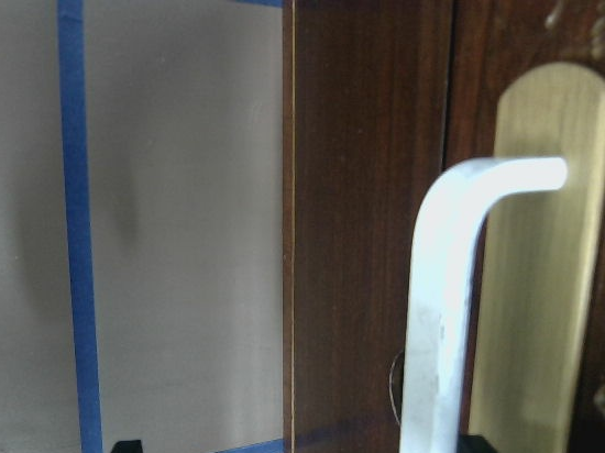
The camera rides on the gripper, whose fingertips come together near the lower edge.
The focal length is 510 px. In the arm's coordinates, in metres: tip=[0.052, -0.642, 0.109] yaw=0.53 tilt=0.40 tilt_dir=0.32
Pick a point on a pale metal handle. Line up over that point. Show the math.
Pale metal handle: at (440, 331)
Spot straight below the gripper: (195, 337)
Error right in the picture ≈ 0.014 m
Error up in the picture ≈ 0.050 m
Picture right, in the arm's axes = (cos(yaw), sin(yaw)) = (cos(0.53), sin(0.53)) = (0.863, 0.506)
Picture up, in the arm's axes = (-sin(yaw), cos(yaw)) = (-0.506, 0.863)
Move = error right · picture right + error up · picture up = 0.014 · (0.863, 0.506) + 0.050 · (-0.506, 0.863) = (-0.013, 0.050) m
New position = tip + move = (0.052, -0.642) + (-0.013, 0.050) = (0.039, -0.592) m
Length of the move = √((-0.013)² + 0.050²) = 0.052 m
Lined up before the move (within 0.02 m)? 0.052 ≥ 0.02, so no
